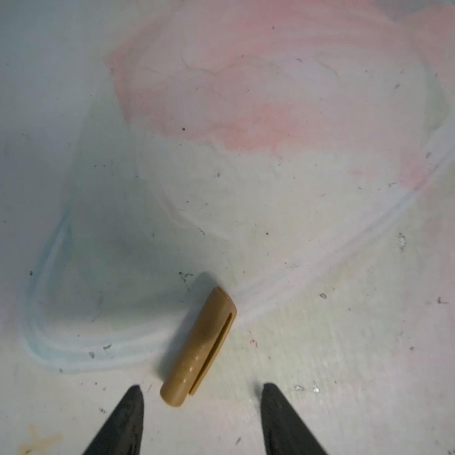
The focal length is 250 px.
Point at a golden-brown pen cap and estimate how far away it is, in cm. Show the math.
Pixel: (216, 316)
Edge pixels: (186, 341), (215, 357)
Size in the image = √((215 - 186)² + (357 - 341)²) = 33 px
Physical size ≈ 1.7 cm
Depth = focal length · physical size / size in the image = 250 · 1.7 / 33 = 12.9 cm
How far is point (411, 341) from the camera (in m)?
0.132
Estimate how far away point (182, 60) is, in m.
0.119
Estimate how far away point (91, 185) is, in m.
0.123
